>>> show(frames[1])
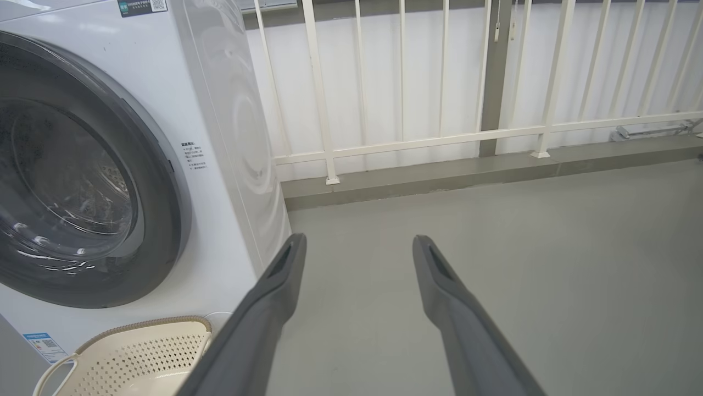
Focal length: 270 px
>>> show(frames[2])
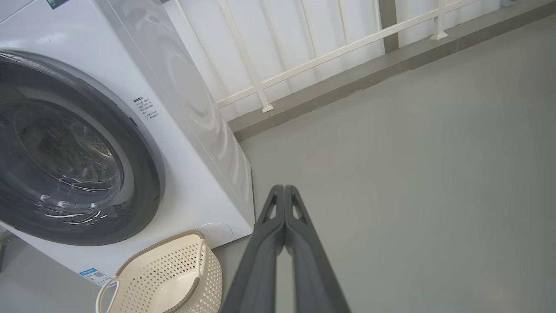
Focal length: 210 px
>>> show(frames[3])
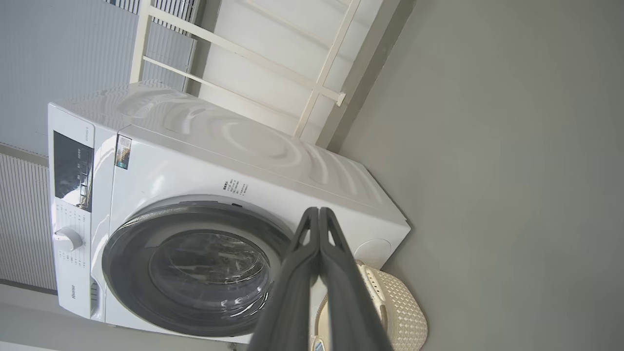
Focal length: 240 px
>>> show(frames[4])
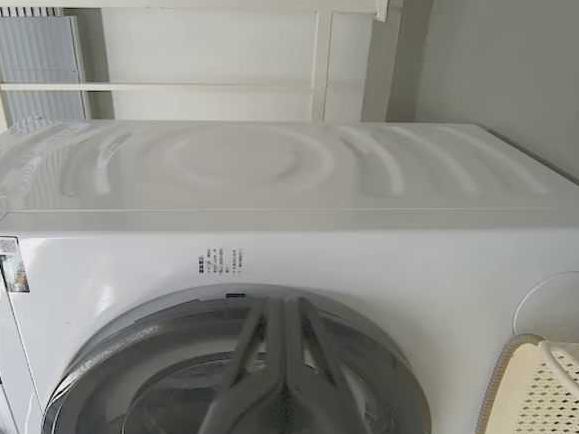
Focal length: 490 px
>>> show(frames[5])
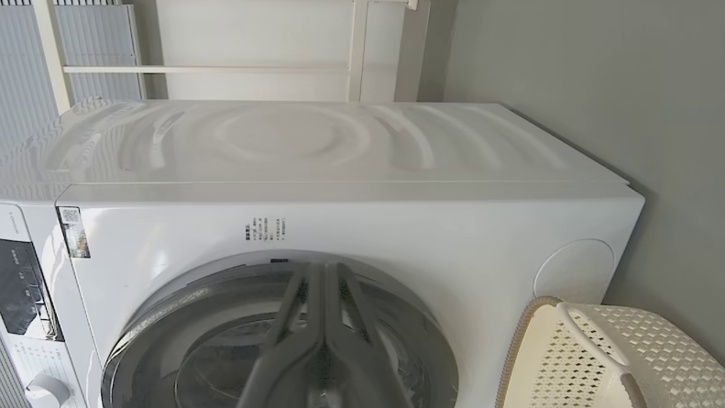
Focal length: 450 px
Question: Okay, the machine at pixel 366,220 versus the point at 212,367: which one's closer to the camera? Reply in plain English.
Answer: Between the machine at pixel 366,220 and the point at 212,367, the one more in the foreground is the machine at pixel 366,220.

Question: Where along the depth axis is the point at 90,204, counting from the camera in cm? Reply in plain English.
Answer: The distance between the lens and the point at 90,204 is 43.2cm.

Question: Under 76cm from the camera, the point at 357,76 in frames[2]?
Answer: No.

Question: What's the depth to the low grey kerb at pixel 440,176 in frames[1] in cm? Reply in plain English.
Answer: The distance between the camera and the low grey kerb at pixel 440,176 in frames[1] comes out to 124.2cm.

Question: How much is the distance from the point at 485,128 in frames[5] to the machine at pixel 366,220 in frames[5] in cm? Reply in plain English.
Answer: The distance of the point at 485,128 in frames[5] from the machine at pixel 366,220 in frames[5] is about 29.2cm.

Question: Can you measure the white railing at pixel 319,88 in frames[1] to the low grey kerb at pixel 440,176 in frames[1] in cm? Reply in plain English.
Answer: distance from the white railing at pixel 319,88 in frames[1] to the low grey kerb at pixel 440,176 in frames[1] is roughly 65.2cm

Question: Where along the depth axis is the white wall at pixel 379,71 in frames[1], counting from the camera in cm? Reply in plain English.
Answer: In camera coordinates, the white wall at pixel 379,71 in frames[1] has a depth of 115.3cm.

